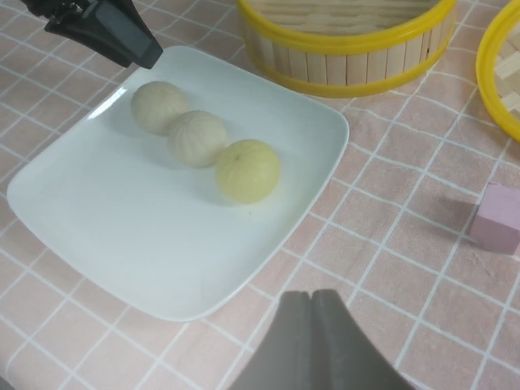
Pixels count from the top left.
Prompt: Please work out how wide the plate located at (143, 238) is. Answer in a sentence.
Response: The real-world width of the plate located at (143, 238) is close to 24.2 cm.

